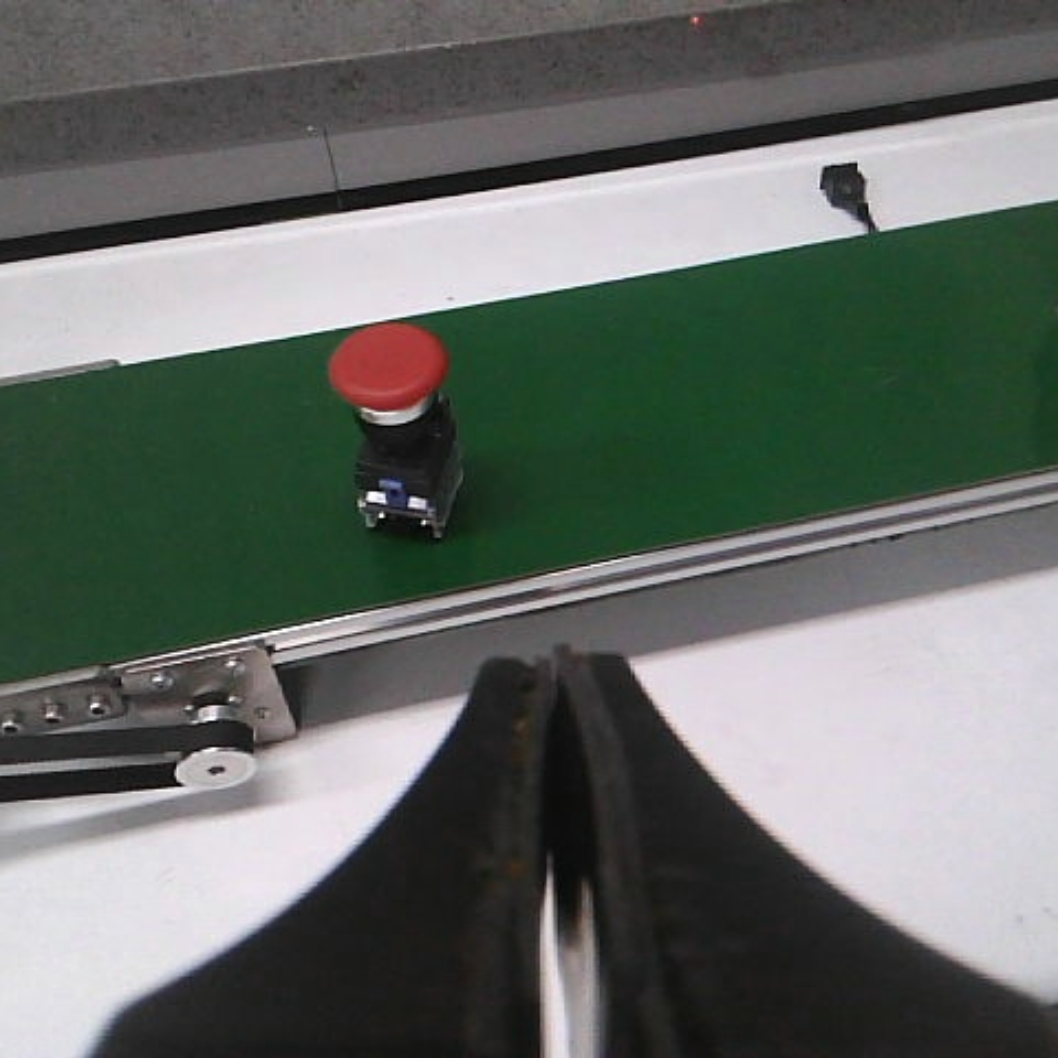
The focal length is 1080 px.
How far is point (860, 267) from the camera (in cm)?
49.0
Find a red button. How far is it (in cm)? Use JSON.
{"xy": [386, 364], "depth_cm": 34.3}
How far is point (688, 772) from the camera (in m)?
0.091
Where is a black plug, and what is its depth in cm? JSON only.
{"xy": [843, 181], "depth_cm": 62.2}
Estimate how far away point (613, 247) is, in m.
0.609
